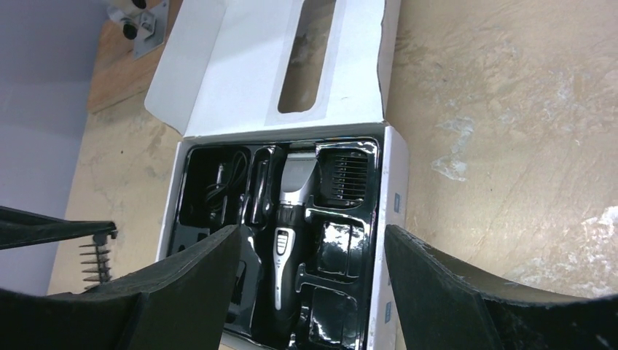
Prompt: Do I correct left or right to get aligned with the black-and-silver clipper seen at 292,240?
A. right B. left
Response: B

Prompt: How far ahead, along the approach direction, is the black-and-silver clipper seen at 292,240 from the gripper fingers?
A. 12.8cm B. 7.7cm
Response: B

